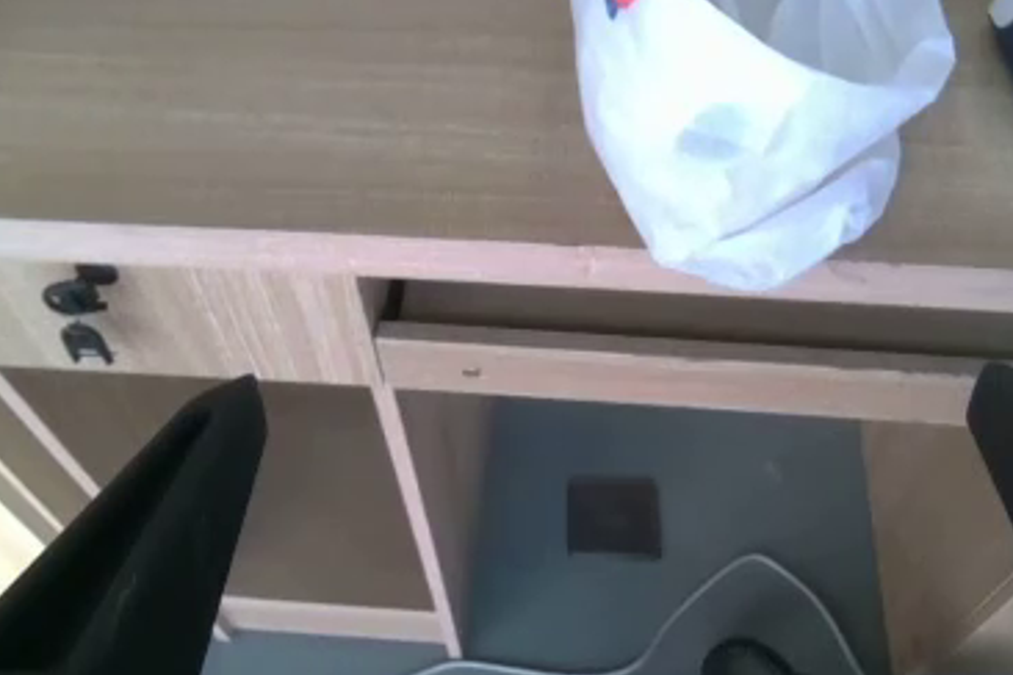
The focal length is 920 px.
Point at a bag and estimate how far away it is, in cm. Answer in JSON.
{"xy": [751, 65], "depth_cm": 34.3}
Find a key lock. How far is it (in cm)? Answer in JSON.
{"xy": [78, 300], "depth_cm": 49.6}
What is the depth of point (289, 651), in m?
1.08
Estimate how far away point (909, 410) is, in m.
0.56
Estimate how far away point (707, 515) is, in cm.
116.1
